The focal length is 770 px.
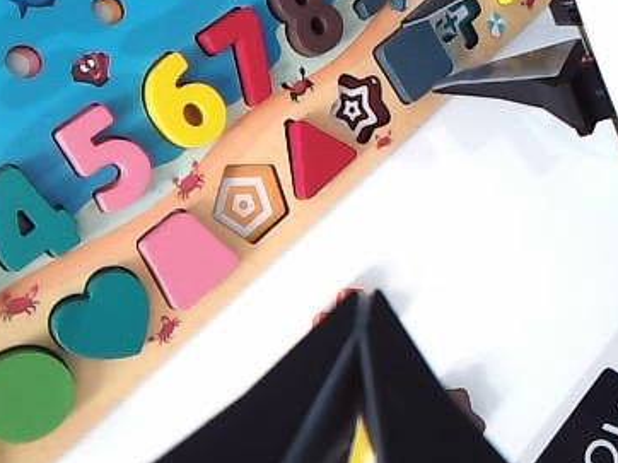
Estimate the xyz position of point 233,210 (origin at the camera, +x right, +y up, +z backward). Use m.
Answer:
(-0.031, 0.009, -0.326)

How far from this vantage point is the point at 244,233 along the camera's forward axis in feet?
1.079

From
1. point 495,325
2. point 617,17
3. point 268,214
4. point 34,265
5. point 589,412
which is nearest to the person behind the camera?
point 617,17

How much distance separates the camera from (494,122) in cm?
39.5

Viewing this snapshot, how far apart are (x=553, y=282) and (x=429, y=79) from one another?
12.1 centimetres

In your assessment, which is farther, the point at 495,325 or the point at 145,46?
the point at 495,325

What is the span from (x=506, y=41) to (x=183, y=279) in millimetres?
214

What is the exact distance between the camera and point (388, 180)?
0.365 metres

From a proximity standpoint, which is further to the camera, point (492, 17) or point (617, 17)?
point (492, 17)

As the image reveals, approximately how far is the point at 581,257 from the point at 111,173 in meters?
0.236

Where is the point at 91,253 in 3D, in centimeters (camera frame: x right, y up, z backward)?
(-7.9, -0.8, -29.7)

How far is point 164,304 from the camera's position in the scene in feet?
1.016

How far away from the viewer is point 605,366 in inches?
16.51

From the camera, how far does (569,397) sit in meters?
0.405

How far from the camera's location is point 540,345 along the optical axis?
14.61 inches

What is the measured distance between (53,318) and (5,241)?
3.1 cm

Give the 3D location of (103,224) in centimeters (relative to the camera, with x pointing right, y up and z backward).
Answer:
(-7.5, 0.3, -29.8)

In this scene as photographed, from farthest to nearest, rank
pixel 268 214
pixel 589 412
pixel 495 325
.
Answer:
pixel 589 412 > pixel 495 325 > pixel 268 214

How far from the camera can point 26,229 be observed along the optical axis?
286 millimetres

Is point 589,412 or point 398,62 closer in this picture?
point 398,62

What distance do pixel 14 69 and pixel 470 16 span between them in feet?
0.711

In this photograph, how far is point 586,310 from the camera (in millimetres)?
384

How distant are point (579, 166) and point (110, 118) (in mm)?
246
